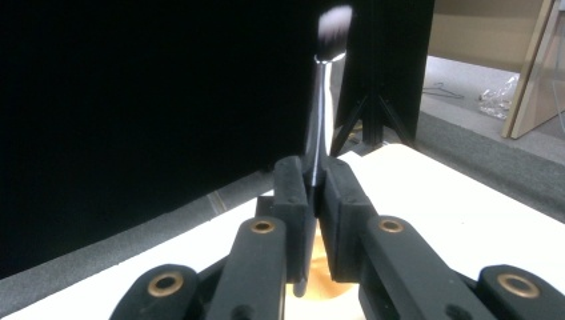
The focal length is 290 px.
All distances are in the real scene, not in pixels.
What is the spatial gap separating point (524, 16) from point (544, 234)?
144.9cm

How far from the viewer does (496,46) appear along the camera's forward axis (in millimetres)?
1439

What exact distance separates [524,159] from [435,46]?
0.804m

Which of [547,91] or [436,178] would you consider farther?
[547,91]

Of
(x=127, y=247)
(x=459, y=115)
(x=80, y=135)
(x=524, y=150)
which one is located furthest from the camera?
(x=459, y=115)

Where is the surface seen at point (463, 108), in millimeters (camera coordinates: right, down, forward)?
(1178, -334, 1872)

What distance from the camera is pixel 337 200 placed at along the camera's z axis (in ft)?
0.261

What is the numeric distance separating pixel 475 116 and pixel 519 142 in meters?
0.320

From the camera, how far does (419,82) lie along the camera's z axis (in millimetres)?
1276

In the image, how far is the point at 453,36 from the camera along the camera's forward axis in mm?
1614

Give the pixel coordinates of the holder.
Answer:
(333, 283)

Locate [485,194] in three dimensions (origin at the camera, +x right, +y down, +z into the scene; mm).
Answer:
(271, 45, 383)

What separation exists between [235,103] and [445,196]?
73.7cm

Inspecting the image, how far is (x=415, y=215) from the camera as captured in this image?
1.145 feet

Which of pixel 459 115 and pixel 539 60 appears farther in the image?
pixel 459 115

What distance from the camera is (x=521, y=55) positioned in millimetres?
1360

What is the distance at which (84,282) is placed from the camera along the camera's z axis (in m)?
0.344

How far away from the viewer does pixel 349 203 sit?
0.077 m
